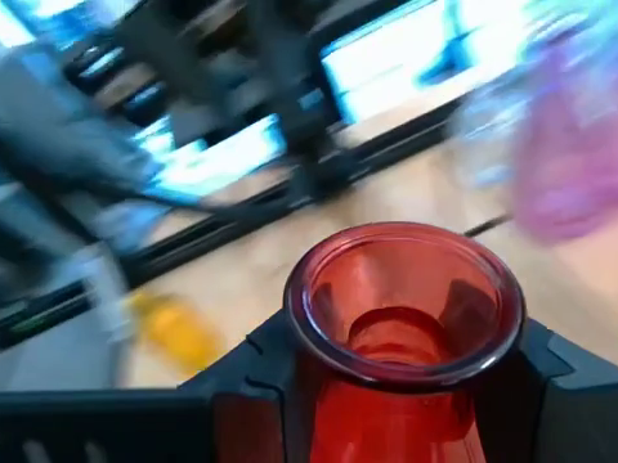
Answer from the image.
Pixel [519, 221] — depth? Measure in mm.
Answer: about 315 mm
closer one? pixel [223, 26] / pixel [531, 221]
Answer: pixel [223, 26]
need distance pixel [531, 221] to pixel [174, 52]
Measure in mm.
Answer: about 268 mm
